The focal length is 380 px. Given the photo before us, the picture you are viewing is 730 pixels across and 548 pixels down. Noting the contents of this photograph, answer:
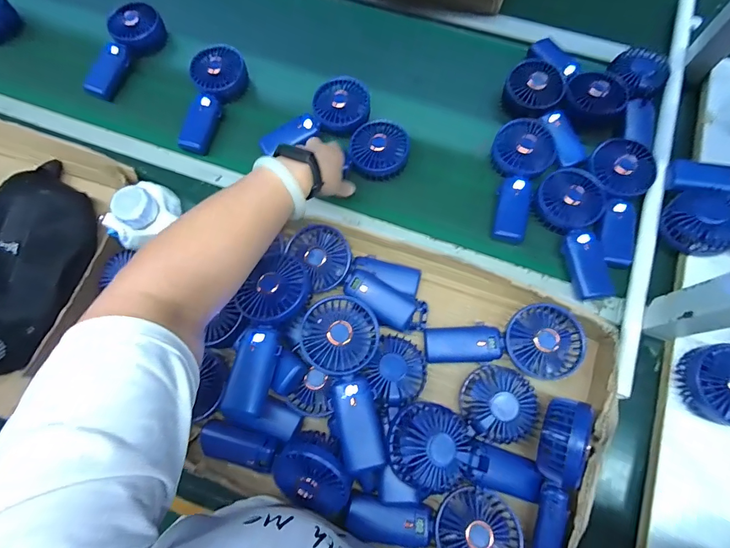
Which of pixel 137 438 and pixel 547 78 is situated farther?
pixel 547 78

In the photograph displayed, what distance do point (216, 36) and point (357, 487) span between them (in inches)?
36.85

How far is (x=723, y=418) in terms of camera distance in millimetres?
400

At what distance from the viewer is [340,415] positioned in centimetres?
39.5

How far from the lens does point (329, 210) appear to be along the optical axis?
0.547 metres

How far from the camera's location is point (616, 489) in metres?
0.454

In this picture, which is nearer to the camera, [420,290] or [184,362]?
[184,362]

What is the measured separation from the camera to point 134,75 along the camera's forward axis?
0.658m

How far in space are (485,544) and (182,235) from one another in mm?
420

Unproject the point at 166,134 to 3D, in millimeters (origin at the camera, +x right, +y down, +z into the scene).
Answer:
(-396, -277, 749)

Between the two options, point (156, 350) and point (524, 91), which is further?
point (524, 91)

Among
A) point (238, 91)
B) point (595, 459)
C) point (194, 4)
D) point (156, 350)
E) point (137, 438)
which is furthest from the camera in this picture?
point (194, 4)

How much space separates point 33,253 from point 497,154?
655mm

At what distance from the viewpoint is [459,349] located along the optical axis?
461mm

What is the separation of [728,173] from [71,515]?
0.740 metres

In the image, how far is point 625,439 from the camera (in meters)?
0.466

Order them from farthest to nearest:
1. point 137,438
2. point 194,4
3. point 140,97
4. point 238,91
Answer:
point 194,4, point 140,97, point 238,91, point 137,438

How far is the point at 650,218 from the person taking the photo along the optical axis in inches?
20.18

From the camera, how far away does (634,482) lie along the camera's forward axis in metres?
0.444

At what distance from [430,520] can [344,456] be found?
12.3cm

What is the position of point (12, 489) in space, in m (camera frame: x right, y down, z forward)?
(-0.179, 0.109, 0.191)

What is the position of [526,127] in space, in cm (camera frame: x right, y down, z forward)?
(23.2, -20.9, 53.8)

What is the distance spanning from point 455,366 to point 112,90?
704mm
